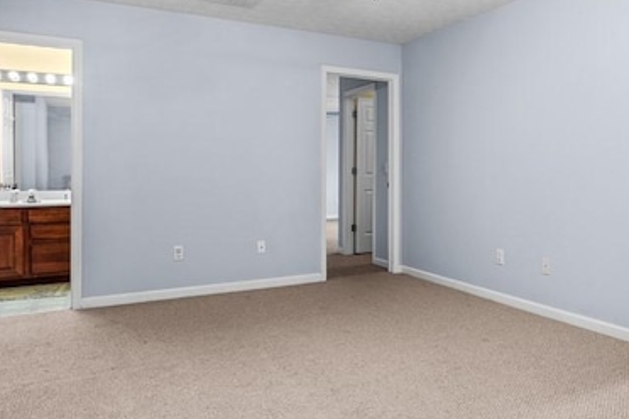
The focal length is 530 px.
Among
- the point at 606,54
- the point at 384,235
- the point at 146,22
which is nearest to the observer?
the point at 606,54

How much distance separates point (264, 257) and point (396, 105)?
2.05 m

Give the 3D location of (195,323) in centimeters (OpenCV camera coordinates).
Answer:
(-80, 79, 396)

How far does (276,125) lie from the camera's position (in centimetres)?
506

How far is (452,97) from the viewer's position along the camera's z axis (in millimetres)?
4728

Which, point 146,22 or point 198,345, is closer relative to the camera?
point 198,345

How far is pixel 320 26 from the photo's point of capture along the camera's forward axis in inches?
193

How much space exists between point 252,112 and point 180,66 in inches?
28.2

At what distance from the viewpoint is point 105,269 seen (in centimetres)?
459

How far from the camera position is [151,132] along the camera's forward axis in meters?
4.66

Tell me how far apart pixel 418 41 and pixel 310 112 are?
1310 mm

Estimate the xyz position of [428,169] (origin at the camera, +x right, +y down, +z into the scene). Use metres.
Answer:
(1.12, -0.39, 5.10)

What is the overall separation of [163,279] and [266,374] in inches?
82.7

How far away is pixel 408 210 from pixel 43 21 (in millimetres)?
3518

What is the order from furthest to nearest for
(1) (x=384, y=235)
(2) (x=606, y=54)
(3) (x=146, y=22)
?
(1) (x=384, y=235) > (3) (x=146, y=22) > (2) (x=606, y=54)

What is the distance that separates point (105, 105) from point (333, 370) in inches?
114

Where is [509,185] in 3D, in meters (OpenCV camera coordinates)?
(1.56, -0.19, 4.08)

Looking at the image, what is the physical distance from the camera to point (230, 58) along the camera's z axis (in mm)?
4862

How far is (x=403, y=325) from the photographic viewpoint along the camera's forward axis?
3723 mm

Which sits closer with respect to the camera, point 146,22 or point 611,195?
point 611,195

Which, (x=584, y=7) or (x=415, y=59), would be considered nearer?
(x=584, y=7)

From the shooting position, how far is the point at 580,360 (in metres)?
2.87

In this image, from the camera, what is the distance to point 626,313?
316 cm
